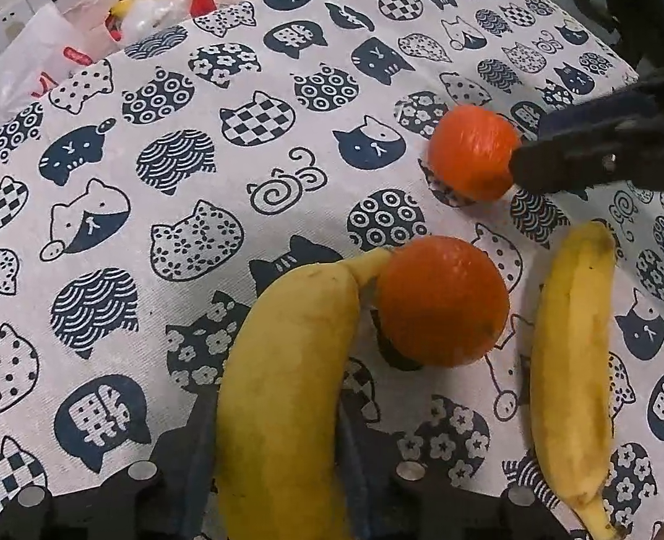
1. Camera distance of point (91, 419)?
Close to 11.0 centimetres.
2. Point (302, 173) or point (181, 237): which one is farther away from the camera?
I'd go with point (302, 173).
3. Point (536, 273) to point (169, 123), how far?
Roughly 20.4 centimetres in a straight line.
4. Depth check: which is nearer the camera, point (63, 318) or point (169, 123)?
Point (63, 318), I think.
